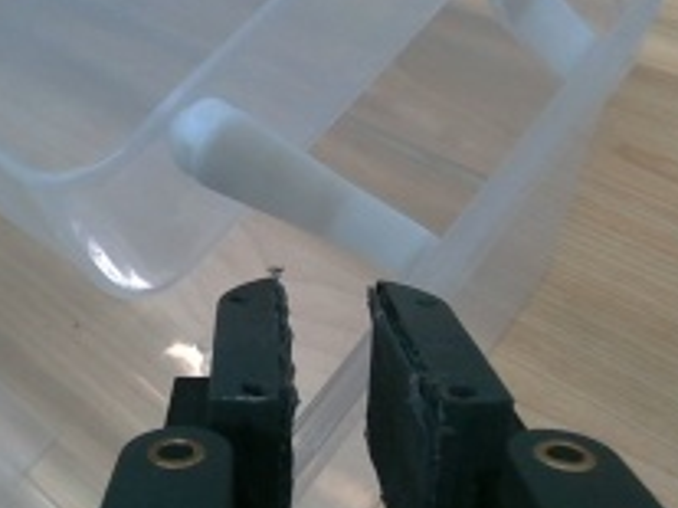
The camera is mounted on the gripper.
The spot at column 165, row 463 appears at a camera distance of 6.9 cm.
The spot at column 633, row 358 appears at a camera distance of 21.5 cm.
In this image, the depth of the spot at column 113, row 309 is roughly 24.1 cm.
